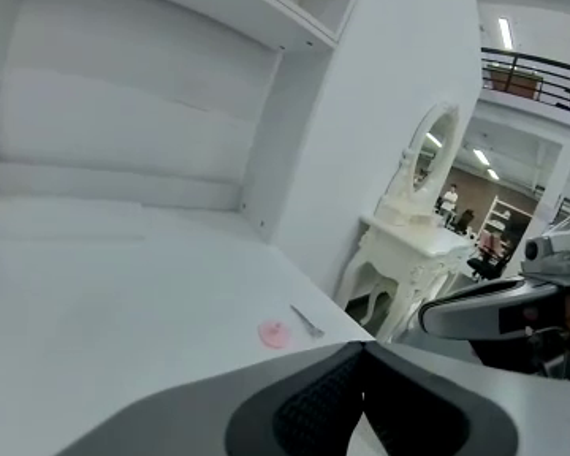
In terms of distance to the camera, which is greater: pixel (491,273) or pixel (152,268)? pixel (491,273)
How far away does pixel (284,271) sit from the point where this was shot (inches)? 21.2
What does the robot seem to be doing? Possibly reaching for small items on a tabletop
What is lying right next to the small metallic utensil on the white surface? A flat, round pink object is lying next to it.
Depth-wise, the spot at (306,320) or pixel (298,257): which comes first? spot at (306,320)
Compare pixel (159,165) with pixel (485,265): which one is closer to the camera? pixel (159,165)
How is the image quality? Somewhat soft, with wide-angle distortion
